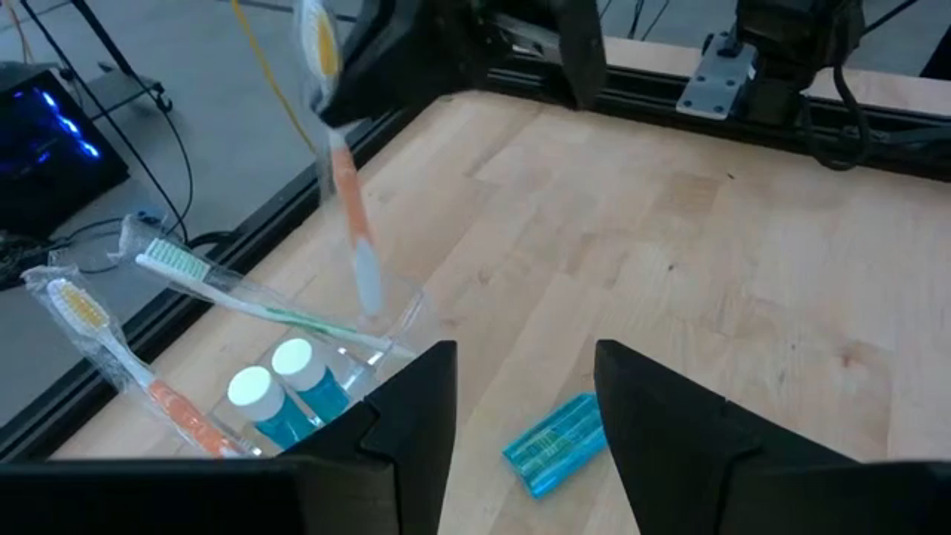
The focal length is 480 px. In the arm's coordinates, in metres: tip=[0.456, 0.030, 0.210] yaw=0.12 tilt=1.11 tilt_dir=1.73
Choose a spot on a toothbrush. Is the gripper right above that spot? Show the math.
Toothbrush: at (80, 311)
Where the gripper would land: below the picture
Error right in the picture ≈ -0.199 m
Error up in the picture ≈ 0.076 m
Picture right, in the arm's axes = (cos(yaw), sin(yaw)) = (cos(0.12), sin(0.12)) = (0.993, 0.120)
Picture up, in the arm's axes = (-sin(yaw), cos(yaw)) = (-0.120, 0.993)
Move = error right × picture right + error up × picture up = -0.199 × (0.993, 0.120) + 0.076 × (-0.120, 0.993) = (-0.207, 0.052) m
New position = tip + move = (0.456, 0.030) + (-0.207, 0.052) = (0.249, 0.082) m
Length of the move = √((-0.207)² + 0.052²) = 0.213 m
Lined up (within 0.02 m)? 0.213 ≥ 0.02, so no
